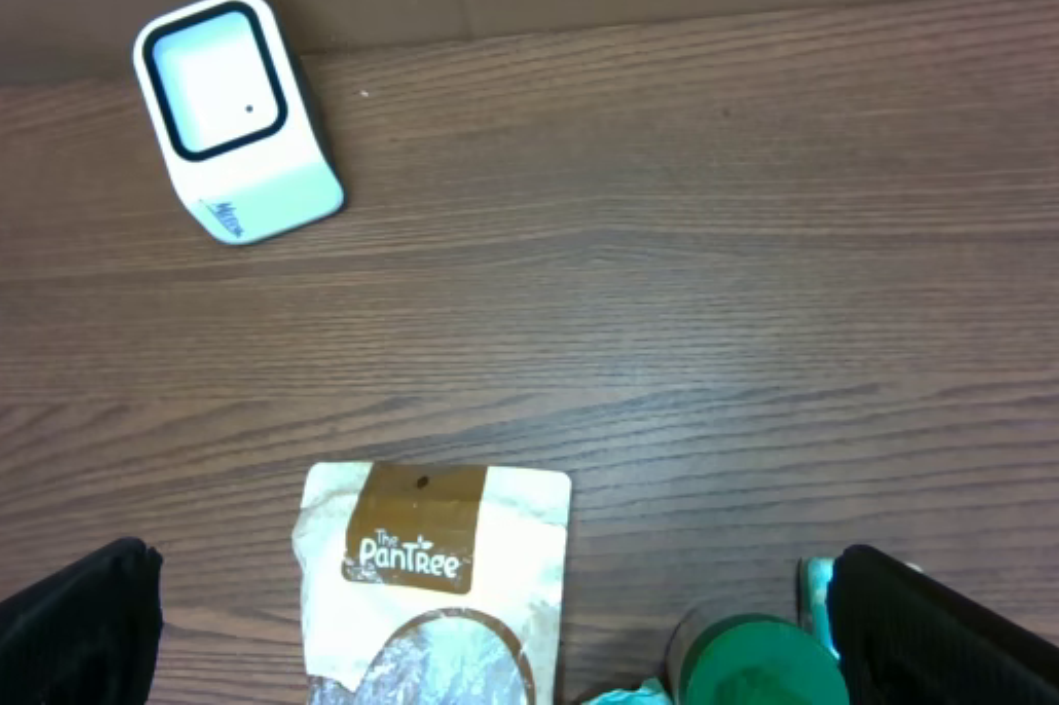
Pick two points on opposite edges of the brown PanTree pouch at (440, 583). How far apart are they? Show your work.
Real size ≈ 13.2 cm
Endpoints: (303, 583), (562, 583)
Apparent size = 562 - 303 = 259 px
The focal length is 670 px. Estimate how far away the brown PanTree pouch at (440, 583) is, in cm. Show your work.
Distance = focal length · real size / apparent size = 670 · 13.2 / 259 = 34.1 cm
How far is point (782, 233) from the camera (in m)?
0.394
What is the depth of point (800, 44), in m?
0.430
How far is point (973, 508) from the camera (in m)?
0.337
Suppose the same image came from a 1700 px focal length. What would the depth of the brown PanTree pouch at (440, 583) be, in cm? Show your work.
Distance = focal length · real size / apparent size = 1700 · 13.2 / 259 = 86.6 cm
